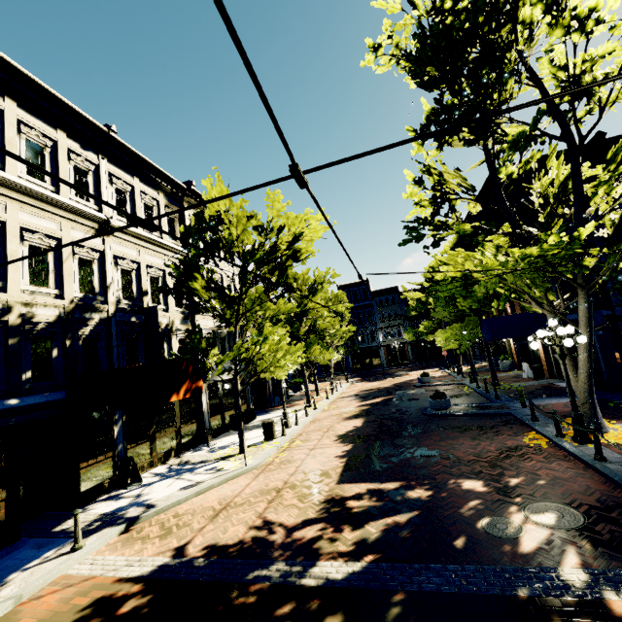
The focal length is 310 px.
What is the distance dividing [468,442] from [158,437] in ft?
41.2

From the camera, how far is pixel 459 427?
42.2 ft

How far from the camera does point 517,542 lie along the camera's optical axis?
5602 mm

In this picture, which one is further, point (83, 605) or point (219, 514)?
point (219, 514)

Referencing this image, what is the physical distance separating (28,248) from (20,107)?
15.9ft

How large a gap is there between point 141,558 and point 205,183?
12550mm

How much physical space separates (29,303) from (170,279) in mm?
6686

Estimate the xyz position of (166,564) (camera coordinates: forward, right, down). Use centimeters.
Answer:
(652, -302, 530)

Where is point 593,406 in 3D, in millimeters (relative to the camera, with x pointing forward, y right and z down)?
(9656, 8766, 2972)

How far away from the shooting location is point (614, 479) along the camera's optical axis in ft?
22.7

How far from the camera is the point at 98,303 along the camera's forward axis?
12.0 meters

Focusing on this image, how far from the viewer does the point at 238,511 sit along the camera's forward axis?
27.5 feet

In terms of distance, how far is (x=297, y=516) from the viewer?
7.67 meters

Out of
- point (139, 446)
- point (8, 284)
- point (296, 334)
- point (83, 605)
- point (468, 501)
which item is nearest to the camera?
point (83, 605)

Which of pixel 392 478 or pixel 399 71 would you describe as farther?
pixel 399 71

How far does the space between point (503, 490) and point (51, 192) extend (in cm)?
1621

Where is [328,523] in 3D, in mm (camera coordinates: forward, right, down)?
(7160, 392, 4889)

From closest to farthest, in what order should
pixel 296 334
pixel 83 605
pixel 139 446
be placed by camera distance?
pixel 83 605
pixel 139 446
pixel 296 334

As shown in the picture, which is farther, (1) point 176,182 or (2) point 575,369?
(1) point 176,182

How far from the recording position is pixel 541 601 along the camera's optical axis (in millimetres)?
4363

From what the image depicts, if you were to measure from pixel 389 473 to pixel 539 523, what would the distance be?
3.99 metres

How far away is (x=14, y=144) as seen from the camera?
32.6ft

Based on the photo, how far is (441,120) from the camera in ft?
37.0
